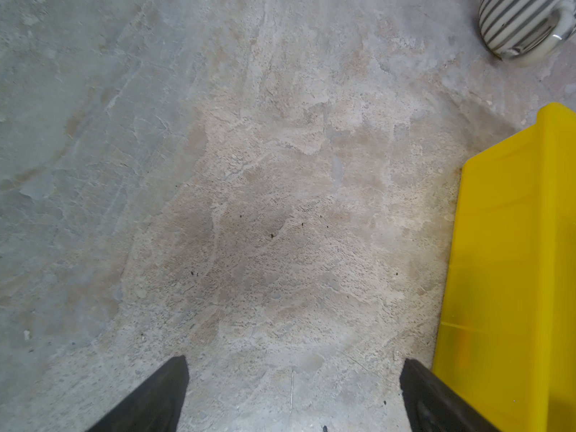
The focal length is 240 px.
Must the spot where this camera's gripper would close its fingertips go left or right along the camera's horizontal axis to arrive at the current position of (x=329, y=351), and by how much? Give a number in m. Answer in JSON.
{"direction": "right", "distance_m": 0.023}

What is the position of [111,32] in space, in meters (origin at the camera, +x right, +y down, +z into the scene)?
(-0.121, -0.118, 0.175)

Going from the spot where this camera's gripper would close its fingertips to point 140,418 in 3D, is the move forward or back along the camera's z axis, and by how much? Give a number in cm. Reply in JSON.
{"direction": "back", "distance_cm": 3.0}

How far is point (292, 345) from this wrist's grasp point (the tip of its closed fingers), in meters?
0.074

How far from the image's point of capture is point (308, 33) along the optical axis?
21.2cm

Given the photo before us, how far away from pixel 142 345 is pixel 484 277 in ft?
0.753

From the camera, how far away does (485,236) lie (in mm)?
176

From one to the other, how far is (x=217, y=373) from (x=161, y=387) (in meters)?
0.087

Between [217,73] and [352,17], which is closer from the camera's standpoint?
[217,73]

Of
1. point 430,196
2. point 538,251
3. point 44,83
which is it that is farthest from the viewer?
point 430,196

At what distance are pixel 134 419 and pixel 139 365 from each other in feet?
0.322

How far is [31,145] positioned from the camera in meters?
0.152

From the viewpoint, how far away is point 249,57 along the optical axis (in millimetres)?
195

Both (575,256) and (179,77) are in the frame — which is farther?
(575,256)

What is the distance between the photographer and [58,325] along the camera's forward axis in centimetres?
13.9

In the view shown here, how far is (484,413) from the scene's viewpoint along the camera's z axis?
0.137 m

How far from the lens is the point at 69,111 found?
6.31 inches

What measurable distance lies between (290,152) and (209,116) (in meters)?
0.063

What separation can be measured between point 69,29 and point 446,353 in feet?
1.109

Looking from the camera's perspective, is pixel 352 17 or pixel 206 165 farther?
pixel 352 17

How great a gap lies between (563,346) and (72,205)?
414mm

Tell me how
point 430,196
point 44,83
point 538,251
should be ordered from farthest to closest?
point 430,196, point 44,83, point 538,251

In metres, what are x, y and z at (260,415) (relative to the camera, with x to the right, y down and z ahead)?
(-0.017, 0.117, 0.150)

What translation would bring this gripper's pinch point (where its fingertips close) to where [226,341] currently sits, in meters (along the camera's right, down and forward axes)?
(-0.044, 0.023, 0.060)

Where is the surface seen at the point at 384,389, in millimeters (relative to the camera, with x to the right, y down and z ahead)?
(70, 118, 169)

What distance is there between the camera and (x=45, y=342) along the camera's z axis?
0.447 ft

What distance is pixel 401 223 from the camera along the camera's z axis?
0.198 meters
